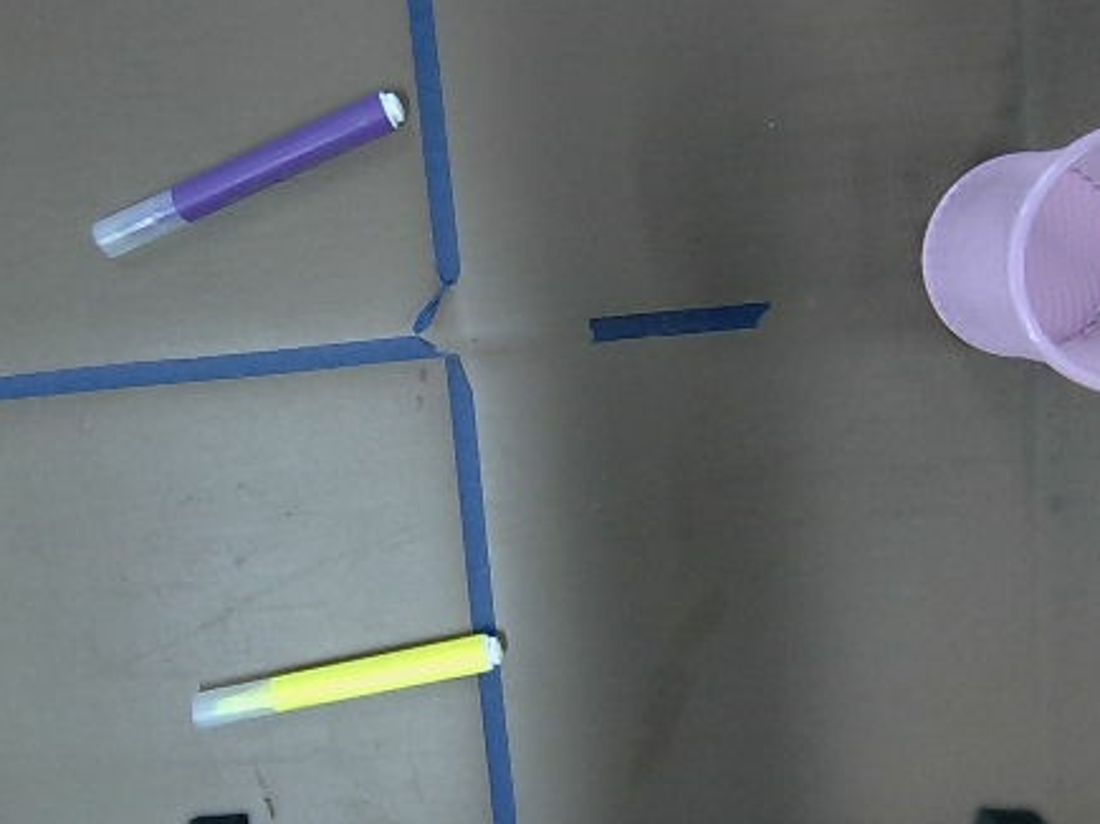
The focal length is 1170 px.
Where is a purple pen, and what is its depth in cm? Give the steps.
Position in the image: (378, 115)
Endpoints: (98, 242), (401, 103)
Apparent size = sqrt((401 - 98)**2 + (242 - 103)**2) = 333 px
True size ~ 13.6 cm
Depth = focal length * true size / apparent size = 1170 * 13.6 / 333 = 47.8 cm
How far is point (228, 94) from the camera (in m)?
0.469
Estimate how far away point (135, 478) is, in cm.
49.1
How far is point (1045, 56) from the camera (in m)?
0.466
